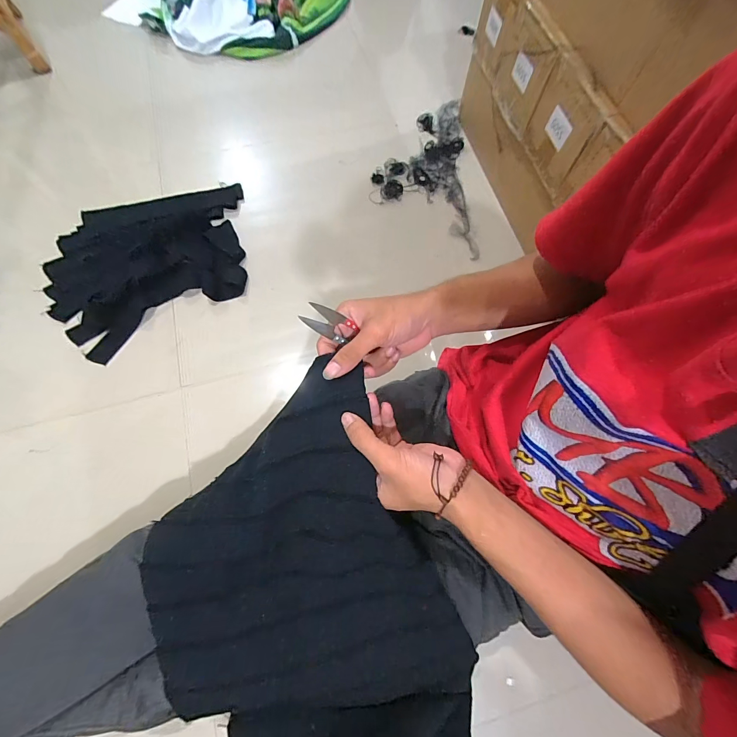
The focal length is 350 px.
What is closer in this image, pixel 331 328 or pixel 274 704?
pixel 331 328

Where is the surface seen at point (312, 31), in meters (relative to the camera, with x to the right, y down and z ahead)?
(-0.172, -1.029, 1.054)

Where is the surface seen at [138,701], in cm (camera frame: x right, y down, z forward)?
(-27.0, 39.0, 40.5)

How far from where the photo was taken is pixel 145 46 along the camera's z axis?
102.7 centimetres

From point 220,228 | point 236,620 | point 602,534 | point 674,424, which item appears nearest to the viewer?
point 674,424

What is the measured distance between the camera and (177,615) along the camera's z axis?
0.394m

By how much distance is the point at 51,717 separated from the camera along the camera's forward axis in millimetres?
396

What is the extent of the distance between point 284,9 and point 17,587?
149.0cm

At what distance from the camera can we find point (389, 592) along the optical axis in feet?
1.327

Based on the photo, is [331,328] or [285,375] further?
[285,375]

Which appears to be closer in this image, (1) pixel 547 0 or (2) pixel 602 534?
(2) pixel 602 534

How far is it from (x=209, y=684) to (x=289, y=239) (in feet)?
2.407

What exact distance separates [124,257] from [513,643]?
0.955 m

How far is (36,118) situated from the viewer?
1019mm

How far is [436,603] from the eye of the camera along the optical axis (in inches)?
16.04

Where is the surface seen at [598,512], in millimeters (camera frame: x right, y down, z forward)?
(211, 132, 317)

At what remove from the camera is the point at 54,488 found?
56.6 cm

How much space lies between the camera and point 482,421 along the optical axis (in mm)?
420

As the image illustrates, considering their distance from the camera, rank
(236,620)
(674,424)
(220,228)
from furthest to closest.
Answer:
(220,228) > (236,620) > (674,424)

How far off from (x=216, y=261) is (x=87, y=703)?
69.1cm

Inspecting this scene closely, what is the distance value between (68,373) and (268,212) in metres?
0.503

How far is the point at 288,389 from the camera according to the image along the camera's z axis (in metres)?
0.643

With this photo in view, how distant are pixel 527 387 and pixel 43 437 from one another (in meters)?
0.764
